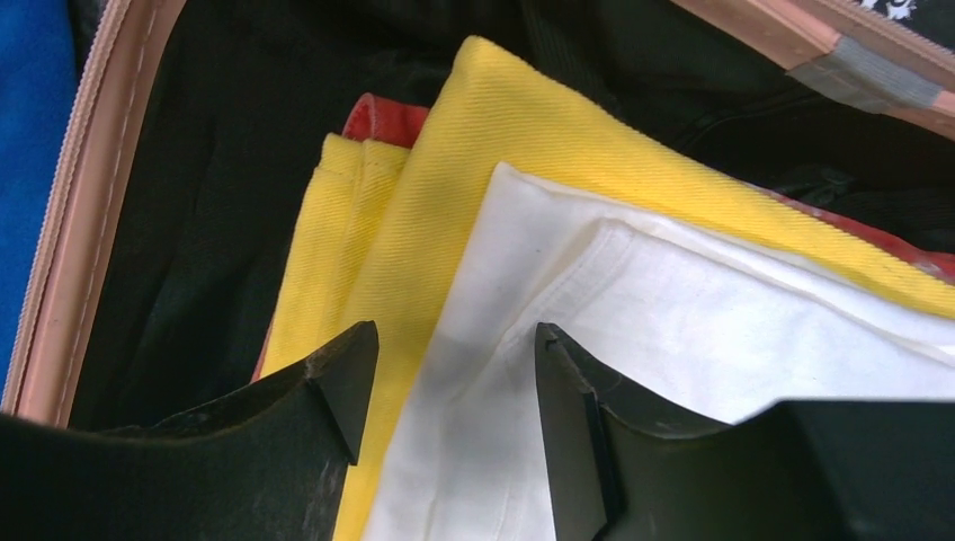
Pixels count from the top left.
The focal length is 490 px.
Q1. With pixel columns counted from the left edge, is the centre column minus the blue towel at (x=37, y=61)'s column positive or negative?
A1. Positive

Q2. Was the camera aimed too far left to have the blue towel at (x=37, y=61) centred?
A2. No

